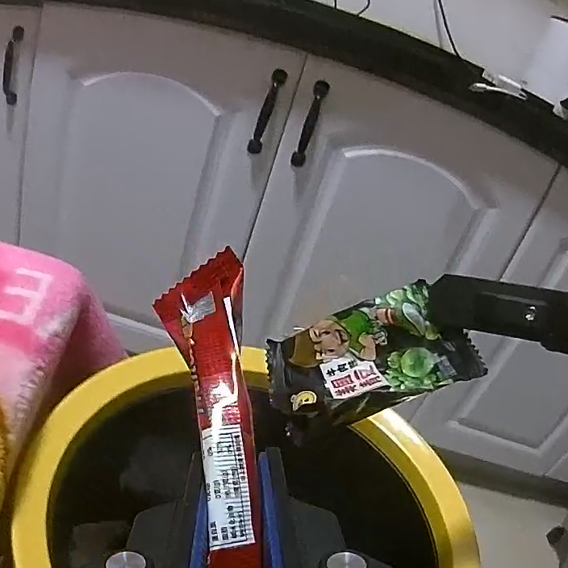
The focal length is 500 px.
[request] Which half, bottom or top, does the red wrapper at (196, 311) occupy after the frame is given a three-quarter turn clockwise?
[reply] Bottom
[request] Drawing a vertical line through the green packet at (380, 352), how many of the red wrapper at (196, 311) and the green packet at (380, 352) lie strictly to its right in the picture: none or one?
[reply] None
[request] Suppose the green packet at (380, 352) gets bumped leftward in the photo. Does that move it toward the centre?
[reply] Yes
